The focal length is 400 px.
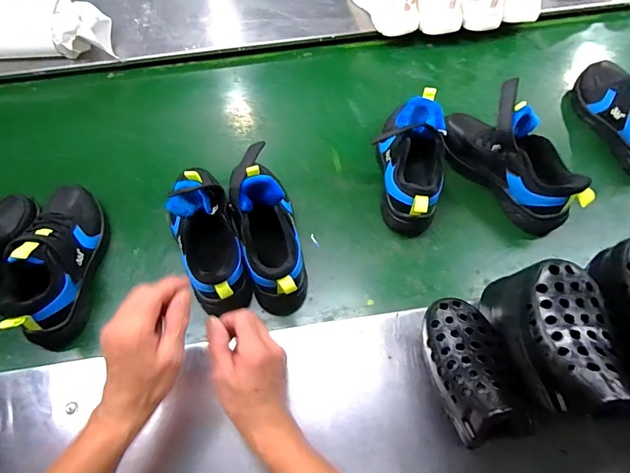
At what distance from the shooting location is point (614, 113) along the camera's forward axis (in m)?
0.70

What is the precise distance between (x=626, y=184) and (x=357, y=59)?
51.5 cm

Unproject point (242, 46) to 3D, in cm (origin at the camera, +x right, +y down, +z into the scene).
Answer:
(-14.6, -37.7, 78.3)

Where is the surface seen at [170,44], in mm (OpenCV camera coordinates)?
(-282, -373, 757)

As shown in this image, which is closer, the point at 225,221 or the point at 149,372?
the point at 149,372

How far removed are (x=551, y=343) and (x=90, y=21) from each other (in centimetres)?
81.7

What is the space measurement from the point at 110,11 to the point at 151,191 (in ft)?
1.36

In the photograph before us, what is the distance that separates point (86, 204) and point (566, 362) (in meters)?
0.61

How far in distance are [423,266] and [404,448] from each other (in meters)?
0.25

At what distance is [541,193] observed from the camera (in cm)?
58.5

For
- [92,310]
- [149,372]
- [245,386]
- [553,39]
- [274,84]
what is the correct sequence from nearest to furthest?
[149,372], [245,386], [92,310], [274,84], [553,39]

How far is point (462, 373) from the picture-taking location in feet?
1.30

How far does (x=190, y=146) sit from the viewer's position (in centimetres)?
70.1

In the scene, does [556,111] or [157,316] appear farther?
[556,111]

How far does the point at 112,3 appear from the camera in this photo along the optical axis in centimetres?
79.3

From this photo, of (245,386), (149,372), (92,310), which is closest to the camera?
(149,372)

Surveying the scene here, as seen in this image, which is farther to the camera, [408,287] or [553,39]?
[553,39]

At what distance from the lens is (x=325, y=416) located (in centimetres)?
48.9

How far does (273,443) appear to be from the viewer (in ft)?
1.29

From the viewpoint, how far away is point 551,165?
577mm

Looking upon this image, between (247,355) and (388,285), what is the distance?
0.26m

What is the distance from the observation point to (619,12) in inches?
36.39

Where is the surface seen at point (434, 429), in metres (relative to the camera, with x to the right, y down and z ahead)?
(0.135, 0.221, 0.476)
